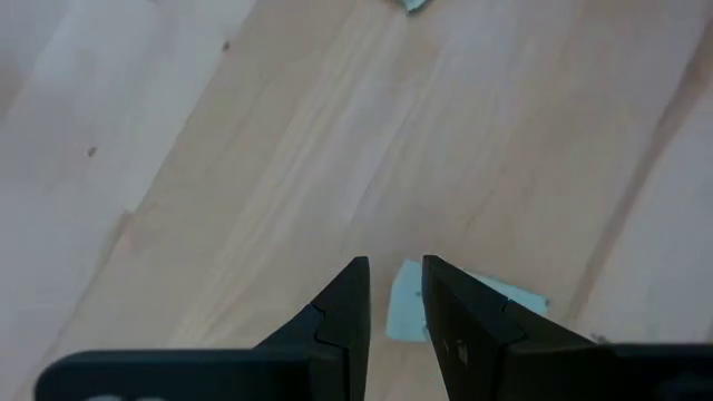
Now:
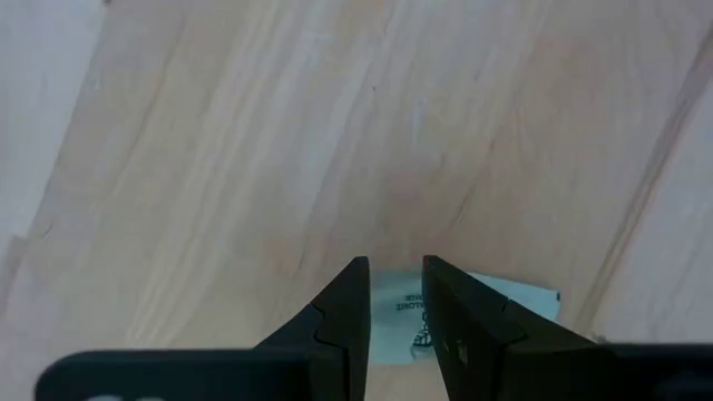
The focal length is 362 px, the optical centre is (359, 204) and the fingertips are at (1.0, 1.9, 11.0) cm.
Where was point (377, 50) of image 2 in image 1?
[418, 94]
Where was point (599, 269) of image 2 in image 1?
[582, 281]
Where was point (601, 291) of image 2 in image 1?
[582, 300]
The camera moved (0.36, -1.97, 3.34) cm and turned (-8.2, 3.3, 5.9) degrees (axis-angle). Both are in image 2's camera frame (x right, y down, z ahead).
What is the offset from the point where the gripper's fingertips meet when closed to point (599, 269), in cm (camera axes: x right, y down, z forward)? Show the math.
In image 1: (582, 281)
Lens distortion: small
Corrected for the turn = (582, 281) rotated by (8.2, -3.3, -5.9) degrees = (555, 206)
Disparity in y = 206 − 269 = -63 px
Pixels from centre = 206 − 204 = 2 px
Depth = (focal length × move down − pixels from centre × move ahead) / disparity = (362 × (-1.97) − 2 × 3.34) / (-63) = (-713.14 − 6.68) / (-63) = -719.82 / (-63) = 11.4 cm
Right of the camera ≈ 7.7 cm
Down from the camera ≈ 2.1 cm
From the fingertips = (right, down, depth) − fingertips = (7.7, 2.1, 11.4) − (1.0, 1.9, 11.0) = (6.7, 0.2, 0.4) cm
Between the fingers? no
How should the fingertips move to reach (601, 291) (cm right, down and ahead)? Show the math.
In image 1: (582, 300)
Lens distortion: small
Corrected for the turn = (582, 300) rotated by (8.2, -3.3, -5.9) degrees = (555, 223)
Disparity in y = 223 − 291 = -68 px
Pixels from centre = 223 − 204 = 19 px
Depth = (focal length × move down − pixels from centre × move ahead) / disparity = (362 × (-1.97) − 19 × 3.34) / (-68) = (-713.14 − 63.46) / (-68) = -776.6 / (-68) = 11.4 cm
Right of the camera = (x − centre x) × depth / focal length = (601 − 359) × 11.4 / 362 = 7.6 cm
Down from the camera = (y − centre y) × depth / focal length = (291 − 204) × 11.4 / 362 = 2.7 cm
From the fingertips = (right, down, depth) − fingertips = (7.6, 2.7, 11.4) − (1.0, 1.9, 11.0) = (6.6, 0.8, 0.4) cm
Between the fingers? no
